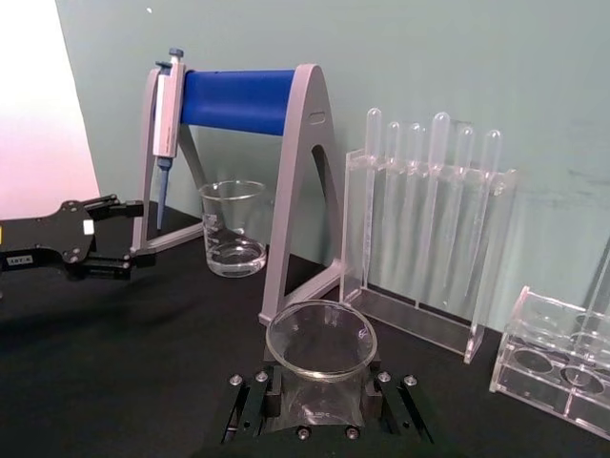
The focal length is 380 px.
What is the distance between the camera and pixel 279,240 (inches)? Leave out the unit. 15.6
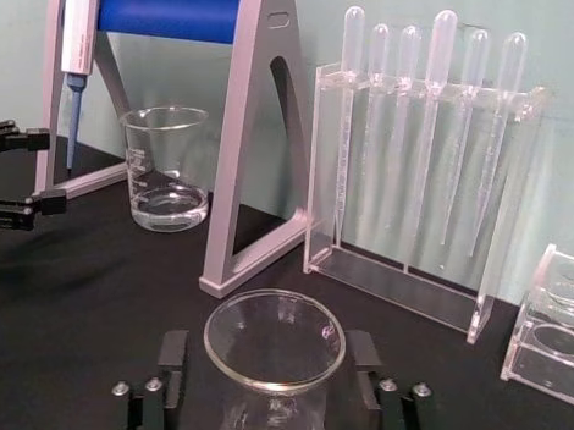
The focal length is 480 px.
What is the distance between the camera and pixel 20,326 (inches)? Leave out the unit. 14.3
